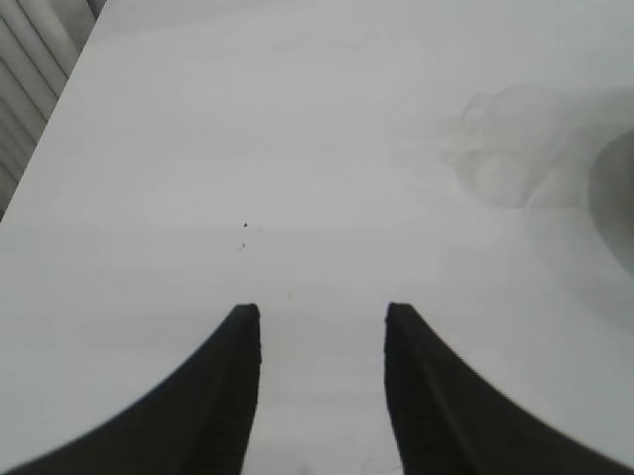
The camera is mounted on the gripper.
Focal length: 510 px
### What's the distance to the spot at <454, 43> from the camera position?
21.4 inches

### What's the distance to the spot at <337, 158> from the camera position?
17.8 inches

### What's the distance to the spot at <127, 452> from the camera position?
2.5 inches

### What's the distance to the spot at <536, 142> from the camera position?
18.2 inches

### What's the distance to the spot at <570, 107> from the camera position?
19.2 inches

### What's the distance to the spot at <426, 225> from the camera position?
16.2 inches

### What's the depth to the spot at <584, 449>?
2.6 inches

